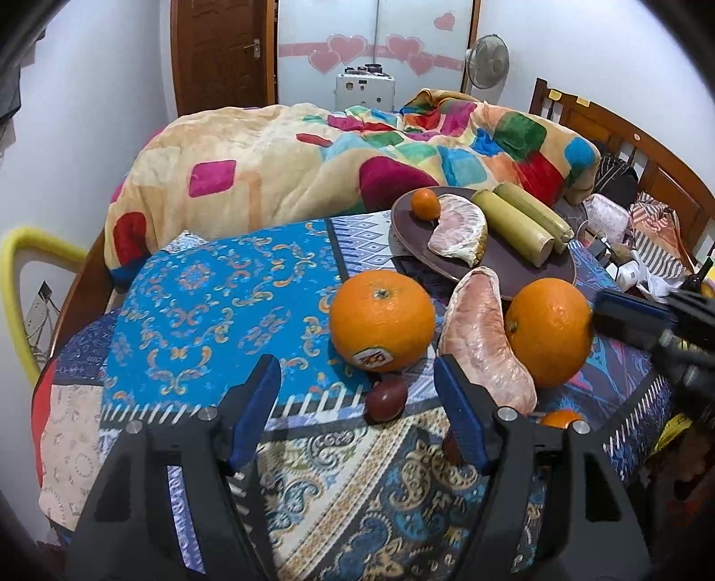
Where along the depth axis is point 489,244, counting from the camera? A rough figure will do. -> 251 millimeters
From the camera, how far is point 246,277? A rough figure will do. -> 215 millimeters
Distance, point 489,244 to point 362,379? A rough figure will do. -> 186 millimeters
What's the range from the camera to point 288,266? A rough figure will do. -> 227 millimeters
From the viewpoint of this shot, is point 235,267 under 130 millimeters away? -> nope
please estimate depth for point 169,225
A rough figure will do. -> 415 millimeters
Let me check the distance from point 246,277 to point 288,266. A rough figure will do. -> 36 millimeters
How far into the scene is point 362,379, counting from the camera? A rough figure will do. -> 158 millimeters
